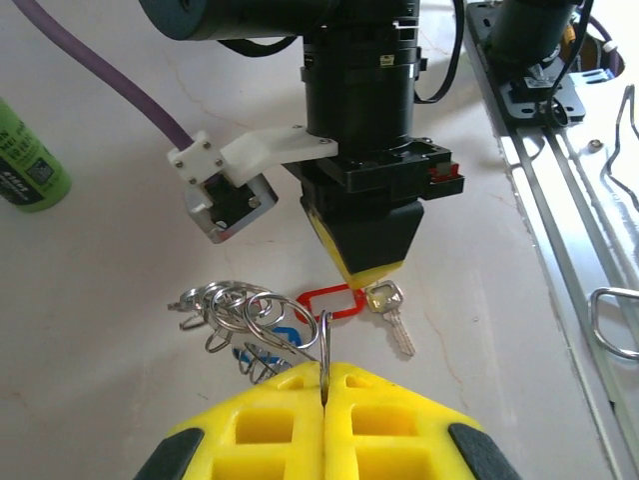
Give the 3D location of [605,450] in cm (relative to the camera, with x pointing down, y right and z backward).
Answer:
(11.6, 15.7, -21.3)

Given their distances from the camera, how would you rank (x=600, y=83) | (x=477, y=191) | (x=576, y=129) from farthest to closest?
(x=600, y=83) > (x=576, y=129) > (x=477, y=191)

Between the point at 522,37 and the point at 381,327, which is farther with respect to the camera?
the point at 522,37

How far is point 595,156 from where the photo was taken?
12.79 inches

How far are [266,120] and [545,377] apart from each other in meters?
0.302

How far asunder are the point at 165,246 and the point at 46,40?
36.4cm

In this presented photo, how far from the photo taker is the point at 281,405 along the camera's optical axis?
2.84 inches

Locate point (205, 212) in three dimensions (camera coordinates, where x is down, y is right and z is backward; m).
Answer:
(-0.012, -0.052, -0.179)

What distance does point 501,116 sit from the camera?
0.358 m

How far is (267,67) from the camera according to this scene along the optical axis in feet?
1.362

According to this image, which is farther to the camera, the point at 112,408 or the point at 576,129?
the point at 576,129

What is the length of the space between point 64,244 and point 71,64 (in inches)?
10.04

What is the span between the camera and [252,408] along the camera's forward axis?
72mm

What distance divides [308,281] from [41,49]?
448mm

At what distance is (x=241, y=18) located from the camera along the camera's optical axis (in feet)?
0.417

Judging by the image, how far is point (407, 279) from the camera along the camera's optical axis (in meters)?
0.274

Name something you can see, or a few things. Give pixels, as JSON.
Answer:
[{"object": "keyring", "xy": [321, 338]}]

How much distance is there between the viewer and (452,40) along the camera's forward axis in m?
0.421
